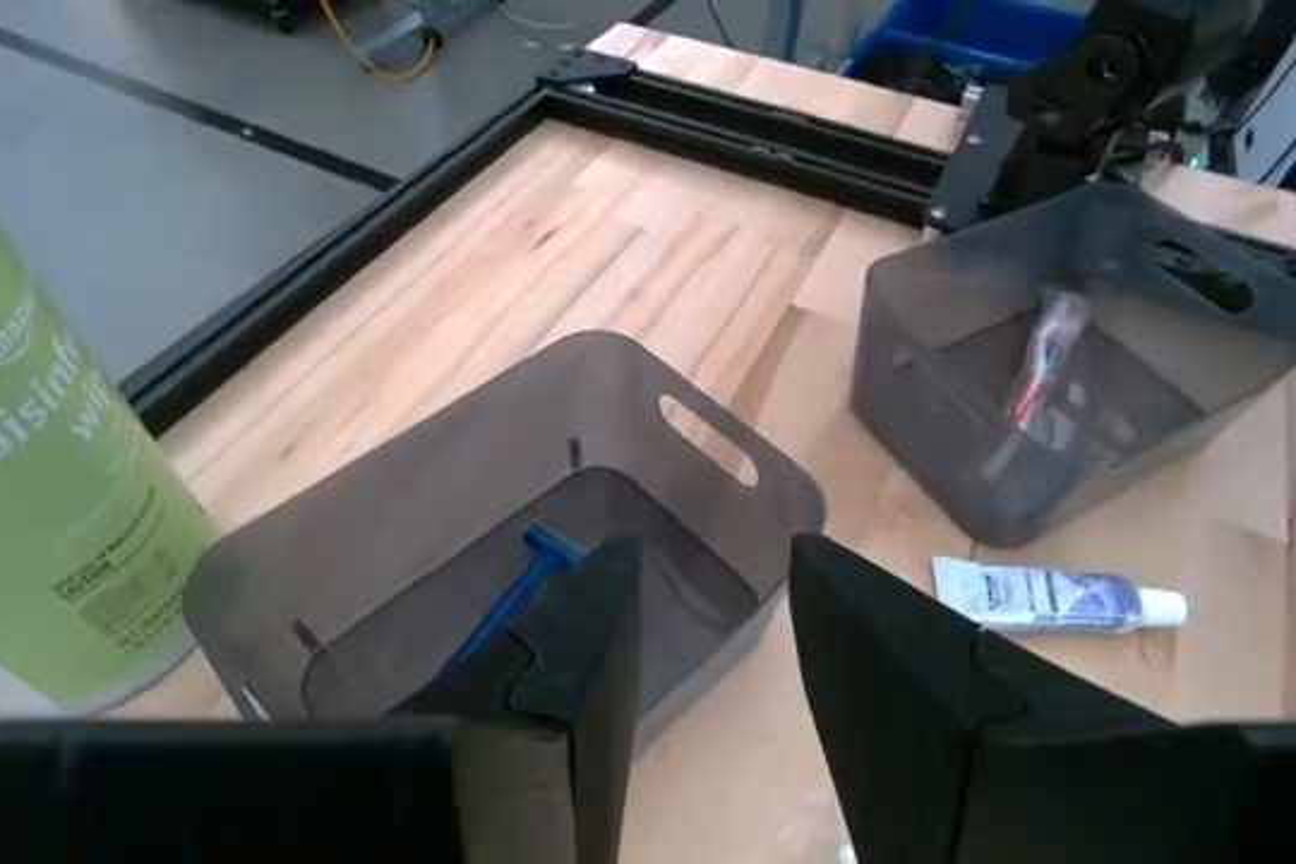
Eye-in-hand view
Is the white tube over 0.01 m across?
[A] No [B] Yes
B
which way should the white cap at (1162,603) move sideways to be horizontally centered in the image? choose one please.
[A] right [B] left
B
